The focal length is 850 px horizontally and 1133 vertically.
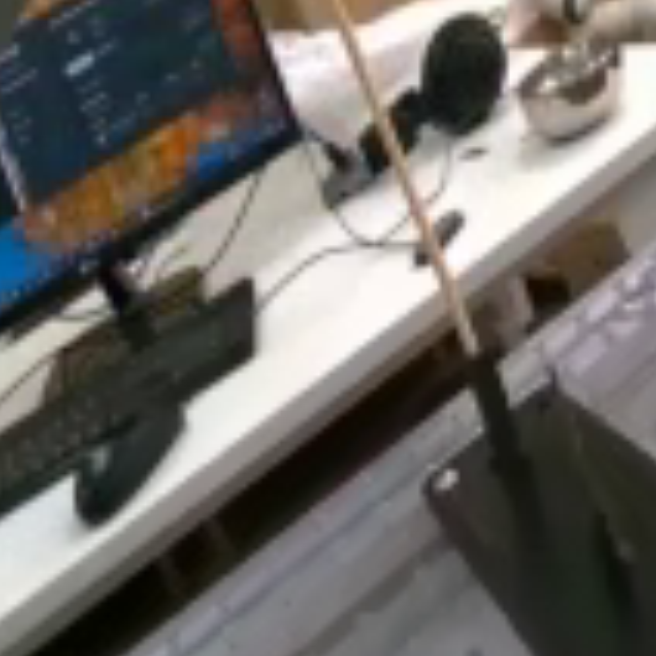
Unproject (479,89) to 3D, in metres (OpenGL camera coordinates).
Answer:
(0.181, 0.215, -0.988)

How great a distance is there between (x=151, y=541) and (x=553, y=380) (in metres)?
0.401

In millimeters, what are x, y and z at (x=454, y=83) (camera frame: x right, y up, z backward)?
(151, 220, -989)

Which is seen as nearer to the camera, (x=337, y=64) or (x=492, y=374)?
(x=492, y=374)

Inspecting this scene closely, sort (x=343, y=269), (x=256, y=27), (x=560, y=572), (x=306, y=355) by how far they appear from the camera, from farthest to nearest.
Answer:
(x=256, y=27), (x=343, y=269), (x=306, y=355), (x=560, y=572)

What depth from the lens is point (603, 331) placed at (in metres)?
0.391

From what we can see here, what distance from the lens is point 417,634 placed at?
0.311 m

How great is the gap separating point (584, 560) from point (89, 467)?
50.7 cm

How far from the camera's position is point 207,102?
98.6cm

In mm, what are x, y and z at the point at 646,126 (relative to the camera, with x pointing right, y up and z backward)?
(288, 136, -734)

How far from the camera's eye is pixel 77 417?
2.892ft

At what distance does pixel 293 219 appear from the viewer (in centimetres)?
109.4

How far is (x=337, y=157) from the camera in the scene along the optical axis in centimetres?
109.8

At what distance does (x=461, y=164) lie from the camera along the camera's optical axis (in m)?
0.923

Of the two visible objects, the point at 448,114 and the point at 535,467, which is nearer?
the point at 535,467

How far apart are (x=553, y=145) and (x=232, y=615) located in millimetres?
562

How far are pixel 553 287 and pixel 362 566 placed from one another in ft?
5.828

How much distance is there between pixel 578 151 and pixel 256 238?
1.533ft

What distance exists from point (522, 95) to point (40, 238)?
0.557 m

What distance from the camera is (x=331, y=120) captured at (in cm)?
109.5

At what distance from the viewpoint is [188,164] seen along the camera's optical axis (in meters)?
0.995

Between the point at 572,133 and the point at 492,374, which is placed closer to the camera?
the point at 492,374

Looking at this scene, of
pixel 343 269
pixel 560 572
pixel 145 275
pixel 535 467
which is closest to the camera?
pixel 560 572
